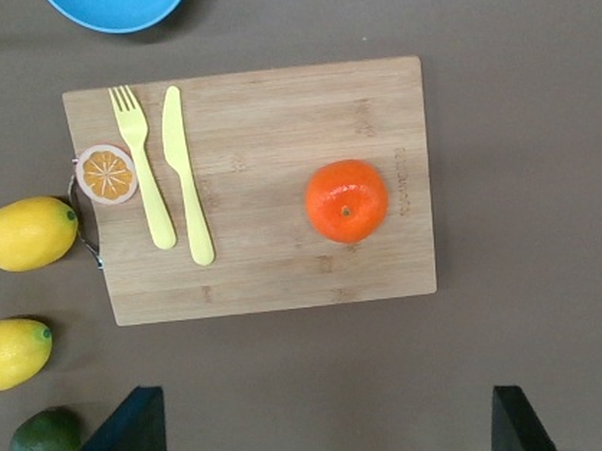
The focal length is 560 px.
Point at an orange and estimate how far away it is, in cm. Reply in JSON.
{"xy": [346, 200], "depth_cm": 48.2}
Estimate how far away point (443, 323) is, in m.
0.593
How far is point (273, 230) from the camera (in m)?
0.547
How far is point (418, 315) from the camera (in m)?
0.589
